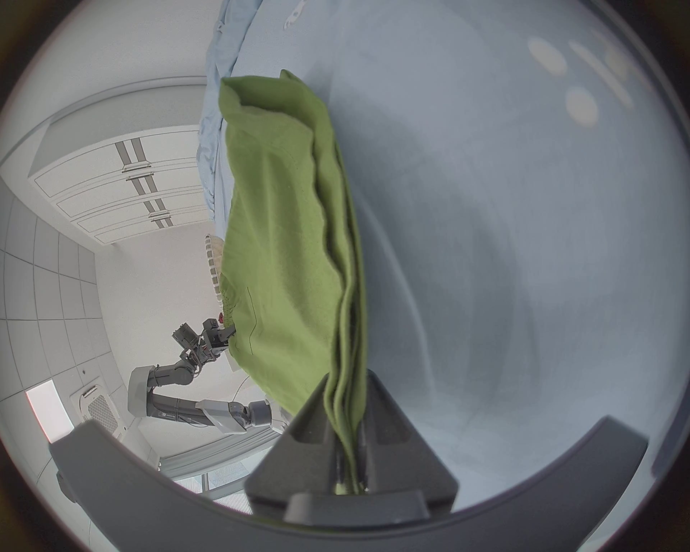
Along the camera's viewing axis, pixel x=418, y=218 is 7 cm out.
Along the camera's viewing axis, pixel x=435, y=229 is 6 cm out.
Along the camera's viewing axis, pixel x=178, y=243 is 193 cm out.
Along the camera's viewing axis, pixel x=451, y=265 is 6 cm out.
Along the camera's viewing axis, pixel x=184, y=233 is 195 cm out.
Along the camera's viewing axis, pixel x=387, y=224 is 8 cm out.
